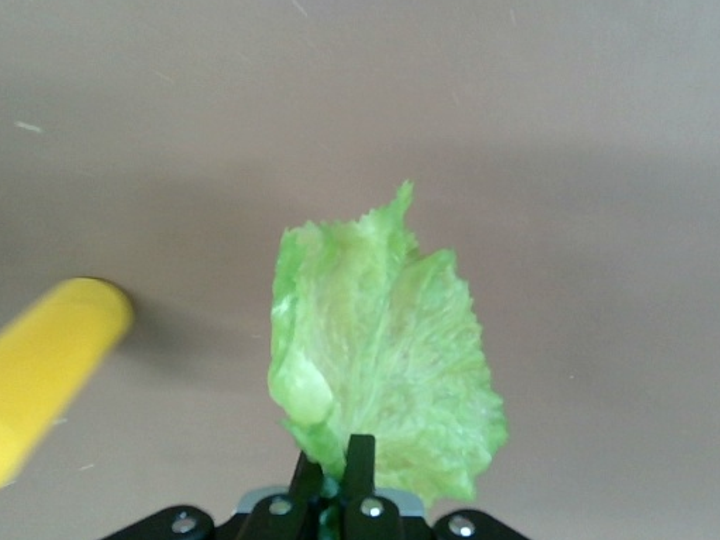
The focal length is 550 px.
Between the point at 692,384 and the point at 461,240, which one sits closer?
the point at 461,240

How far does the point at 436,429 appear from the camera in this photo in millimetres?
162

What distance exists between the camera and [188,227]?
328mm

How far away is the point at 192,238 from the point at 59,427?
17.6 cm

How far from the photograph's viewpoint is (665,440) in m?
0.398

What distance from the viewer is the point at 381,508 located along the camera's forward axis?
117mm

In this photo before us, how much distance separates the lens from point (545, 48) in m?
0.291

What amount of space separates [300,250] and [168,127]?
0.181 metres

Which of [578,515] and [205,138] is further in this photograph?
[578,515]

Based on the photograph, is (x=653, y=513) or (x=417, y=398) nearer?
(x=417, y=398)

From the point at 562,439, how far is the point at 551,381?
0.054 metres

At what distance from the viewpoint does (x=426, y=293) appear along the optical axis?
6.65 inches

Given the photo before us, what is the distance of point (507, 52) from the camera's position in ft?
0.958

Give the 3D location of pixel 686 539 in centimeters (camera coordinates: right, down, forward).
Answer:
(27.2, 22.4, 44.0)

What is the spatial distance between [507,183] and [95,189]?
24.1 cm

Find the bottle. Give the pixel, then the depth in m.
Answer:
(11,394), 0.241 m

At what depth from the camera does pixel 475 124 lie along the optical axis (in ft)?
1.006

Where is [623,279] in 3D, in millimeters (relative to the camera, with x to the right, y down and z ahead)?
(171, 6, 346)

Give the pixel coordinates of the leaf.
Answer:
(378, 357)
